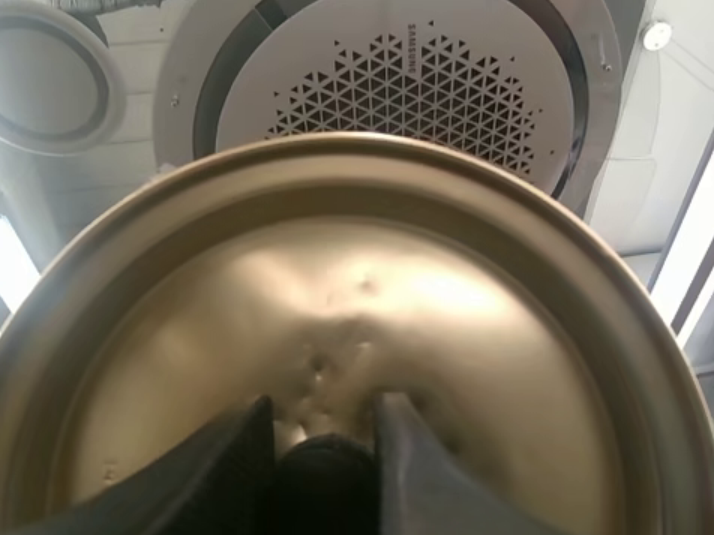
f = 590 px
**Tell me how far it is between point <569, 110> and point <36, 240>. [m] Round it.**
approx. 1.40m

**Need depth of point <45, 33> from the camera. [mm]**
approx. 1201mm

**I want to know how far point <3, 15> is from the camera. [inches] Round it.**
approx. 46in

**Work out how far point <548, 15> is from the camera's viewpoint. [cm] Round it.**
approx. 120cm

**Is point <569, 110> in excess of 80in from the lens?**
no

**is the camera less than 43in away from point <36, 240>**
no

